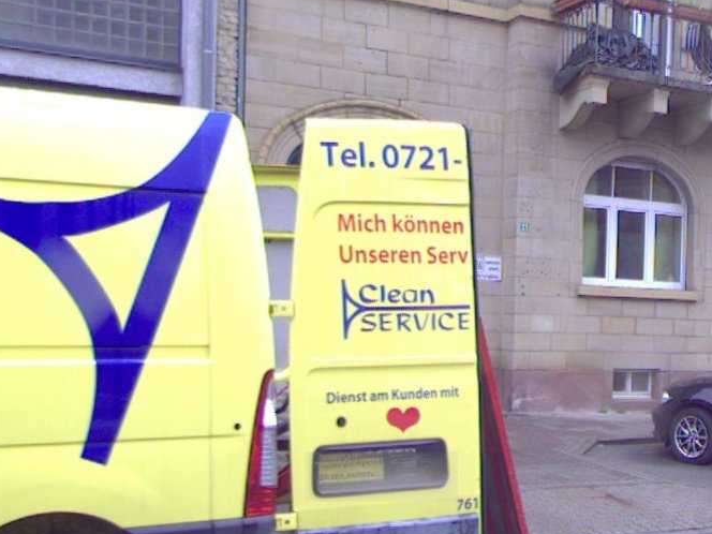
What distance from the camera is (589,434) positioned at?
1240 centimetres

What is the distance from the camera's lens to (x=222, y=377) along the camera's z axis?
182 inches

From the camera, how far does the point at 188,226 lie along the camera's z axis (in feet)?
15.3

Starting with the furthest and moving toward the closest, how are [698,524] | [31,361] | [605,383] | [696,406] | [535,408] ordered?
[605,383] → [535,408] → [696,406] → [698,524] → [31,361]

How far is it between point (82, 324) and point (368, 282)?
1.21 metres

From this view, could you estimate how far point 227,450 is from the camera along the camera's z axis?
15.0 feet

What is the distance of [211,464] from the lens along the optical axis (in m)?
4.57

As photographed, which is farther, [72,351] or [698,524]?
[698,524]

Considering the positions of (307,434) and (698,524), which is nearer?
(307,434)

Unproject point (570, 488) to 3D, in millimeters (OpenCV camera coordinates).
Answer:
(1918, 1902, 9217)

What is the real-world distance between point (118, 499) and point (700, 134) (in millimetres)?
13299

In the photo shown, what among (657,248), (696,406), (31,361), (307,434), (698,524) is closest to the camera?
(31,361)

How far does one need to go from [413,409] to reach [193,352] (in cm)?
100

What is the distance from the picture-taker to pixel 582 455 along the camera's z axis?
431 inches

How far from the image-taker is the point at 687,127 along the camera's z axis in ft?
50.0

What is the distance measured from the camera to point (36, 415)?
4.35 m

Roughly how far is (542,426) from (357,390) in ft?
27.8

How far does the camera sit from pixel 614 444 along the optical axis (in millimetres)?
12007

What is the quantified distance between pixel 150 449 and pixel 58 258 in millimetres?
809

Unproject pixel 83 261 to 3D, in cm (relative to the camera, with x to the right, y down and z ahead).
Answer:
(-105, -1, 451)

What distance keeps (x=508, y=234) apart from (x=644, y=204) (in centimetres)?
254

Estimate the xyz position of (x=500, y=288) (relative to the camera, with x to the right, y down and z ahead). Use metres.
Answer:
(2.04, 0.28, 14.82)
